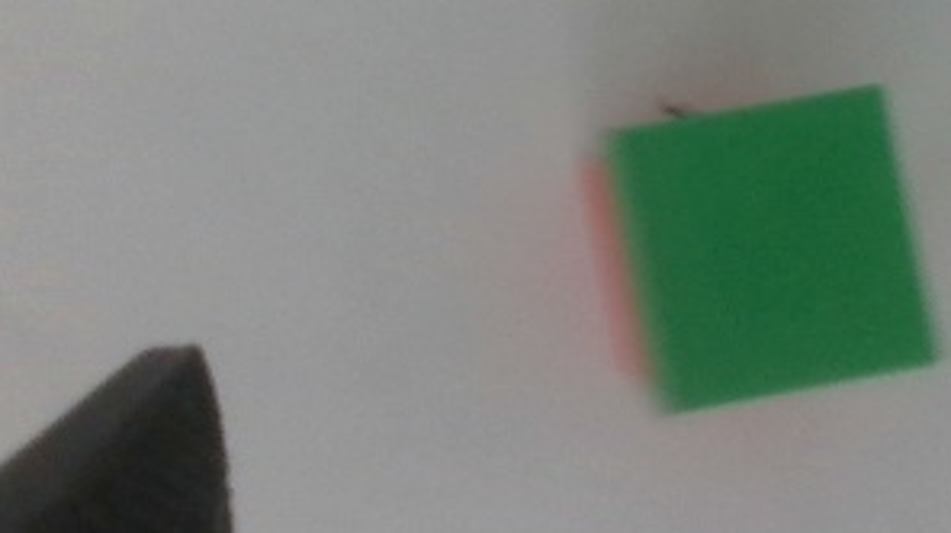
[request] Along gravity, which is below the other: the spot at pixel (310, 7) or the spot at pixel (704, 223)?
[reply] spot at pixel (310, 7)
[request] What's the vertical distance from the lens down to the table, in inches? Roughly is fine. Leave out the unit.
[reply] 13
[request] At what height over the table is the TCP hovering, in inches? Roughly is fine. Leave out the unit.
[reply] 9
